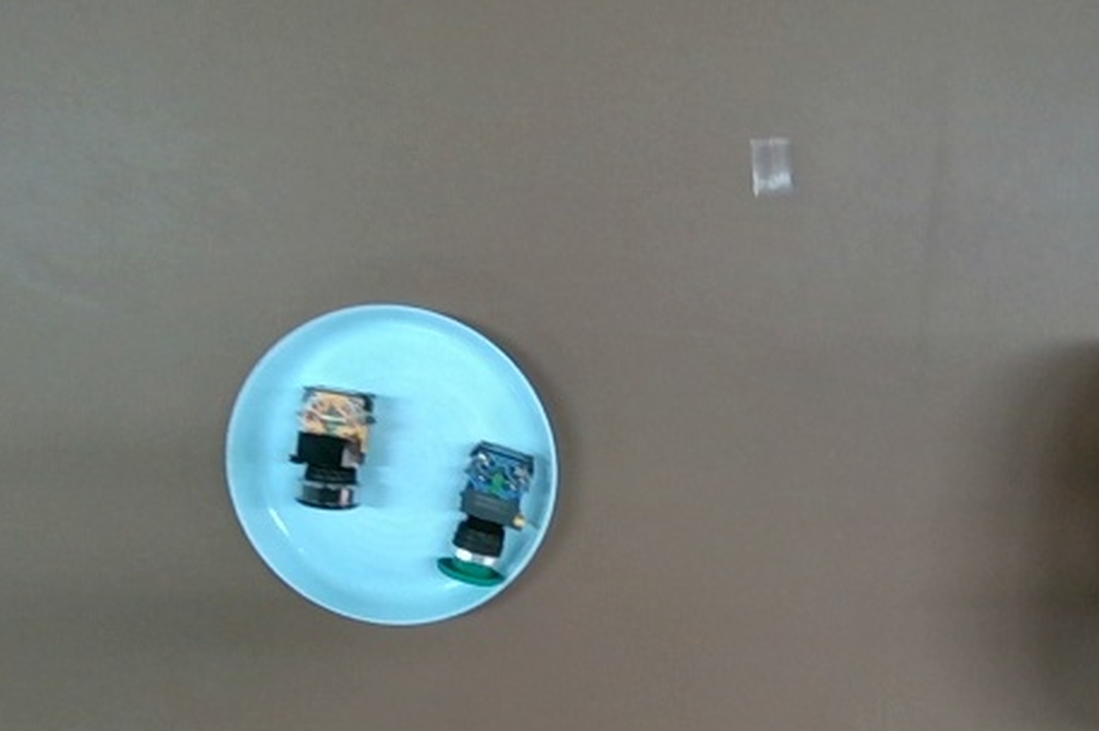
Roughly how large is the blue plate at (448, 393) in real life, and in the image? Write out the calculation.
Physical size: about 18.6 cm
Edges: (227, 465), (556, 465)
Apparent size = 556 - 227 = 329 px
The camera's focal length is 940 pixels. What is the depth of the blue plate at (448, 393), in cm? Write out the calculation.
Distance = focal length * physical size / apparent size = 940 * 18.6 / 329 = 53.1 cm
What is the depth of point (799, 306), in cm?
53.6
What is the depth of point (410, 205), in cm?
51.3
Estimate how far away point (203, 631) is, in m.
0.558
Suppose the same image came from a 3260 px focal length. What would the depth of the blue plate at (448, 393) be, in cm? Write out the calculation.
Distance = focal length * physical size / apparent size = 3260 * 18.6 / 329 = 184.3 cm
